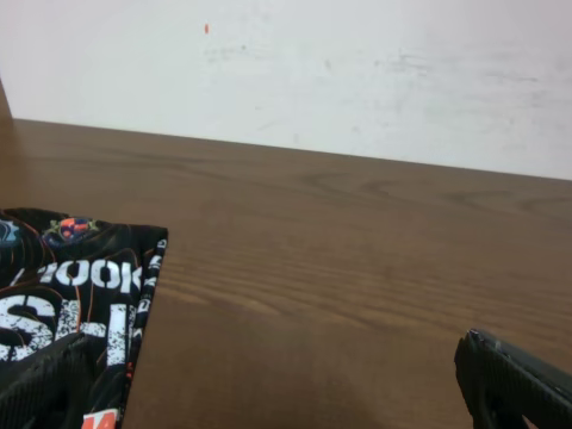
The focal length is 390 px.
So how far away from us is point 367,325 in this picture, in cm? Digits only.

32.1

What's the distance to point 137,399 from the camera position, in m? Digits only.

0.251

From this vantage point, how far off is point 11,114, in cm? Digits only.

66.0

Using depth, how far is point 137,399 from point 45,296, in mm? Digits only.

100

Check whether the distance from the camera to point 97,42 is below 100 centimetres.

yes

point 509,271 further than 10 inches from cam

yes

